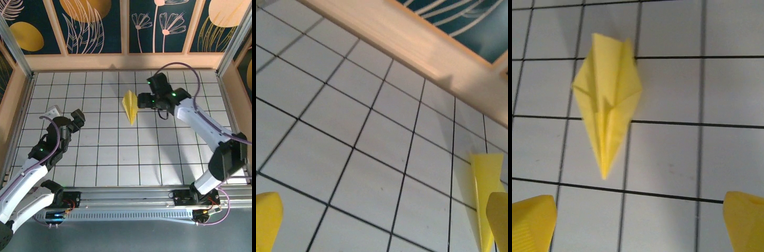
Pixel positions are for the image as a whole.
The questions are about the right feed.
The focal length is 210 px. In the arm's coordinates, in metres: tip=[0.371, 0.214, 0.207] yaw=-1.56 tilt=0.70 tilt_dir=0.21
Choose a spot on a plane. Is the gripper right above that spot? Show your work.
Plane: pixel (606, 105)
Going straight down, the gripper lands at: (662, 184)
Offset right in the image ≈ -0.070 m
Offset up in the image ≈ 0.109 m
Image right, in the arm's axes = (cos(yaw), sin(yaw)) = (cos(-1.56), sin(-1.56)) = (0.011, -1.000)
Image up, in the arm's axes = (-sin(yaw), cos(yaw)) = (1.000, 0.011)
Move = offset right · image right + offset up · image up = -0.070 · (0.011, -1.000) + 0.109 · (1.000, 0.011) = (0.108, 0.071) m
New position = tip + move = (0.371, 0.214) + (0.108, 0.071) = (0.479, 0.285) m
Length of the move = √(0.108² + 0.071²) = 0.129 m
Lined up (within 0.02 m)? 0.129 ≥ 0.02, so no
